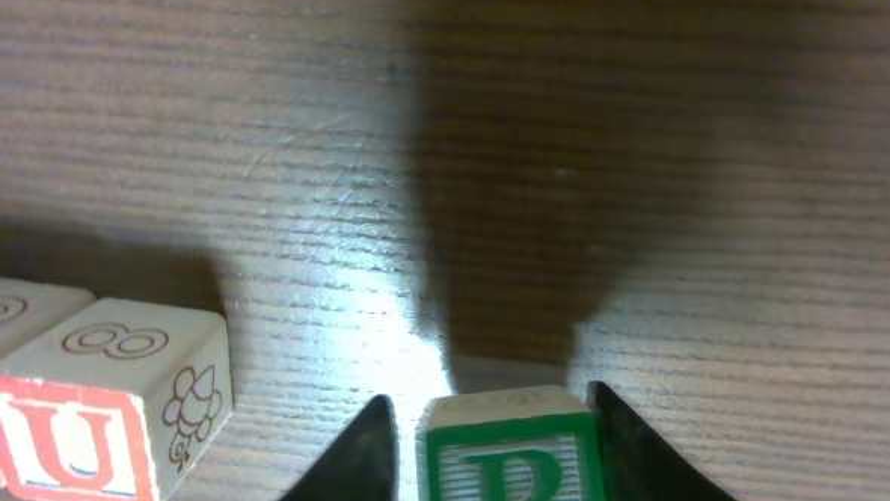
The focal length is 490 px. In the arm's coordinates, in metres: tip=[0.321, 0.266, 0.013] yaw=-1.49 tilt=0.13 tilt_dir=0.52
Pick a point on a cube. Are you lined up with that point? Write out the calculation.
Cube: at (515, 474)
Going straight down, the gripper lands at: (477, 432)
Error right in the picture ≈ 0.007 m
Error up in the picture ≈ 0.003 m
Picture right, in the arm's axes = (cos(yaw), sin(yaw)) = (cos(-1.49), sin(-1.49)) = (0.081, -0.997)
Picture up, in the arm's axes = (-sin(yaw), cos(yaw)) = (0.997, 0.081)
Move = error right · picture right + error up · picture up = 0.007 · (0.081, -0.997) + 0.003 · (0.997, 0.081) = (0.004, -0.007) m
Target = tip + move = (0.321, 0.266) + (0.004, -0.007) = (0.325, 0.259) m
Distance to move = √(0.004² + (-0.007)²) = 0.008 m
Lined up (within 0.02 m)? 0.008 < 0.02, so yes
